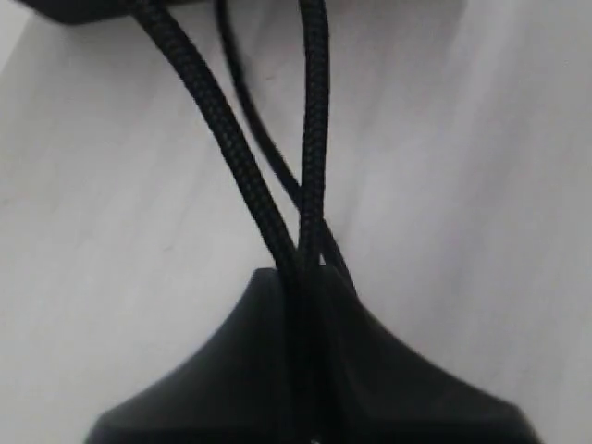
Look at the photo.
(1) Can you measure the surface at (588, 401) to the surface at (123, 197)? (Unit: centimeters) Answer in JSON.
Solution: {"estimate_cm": 26.6}
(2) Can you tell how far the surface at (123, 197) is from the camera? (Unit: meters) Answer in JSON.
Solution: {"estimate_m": 0.269}
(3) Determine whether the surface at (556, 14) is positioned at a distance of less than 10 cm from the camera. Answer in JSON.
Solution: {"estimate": false}
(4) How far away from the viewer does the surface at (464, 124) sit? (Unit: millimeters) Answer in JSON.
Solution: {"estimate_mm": 253}
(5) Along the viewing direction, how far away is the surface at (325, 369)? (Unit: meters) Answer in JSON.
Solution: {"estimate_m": 0.072}
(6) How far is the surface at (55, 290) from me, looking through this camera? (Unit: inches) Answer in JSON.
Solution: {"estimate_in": 10.4}
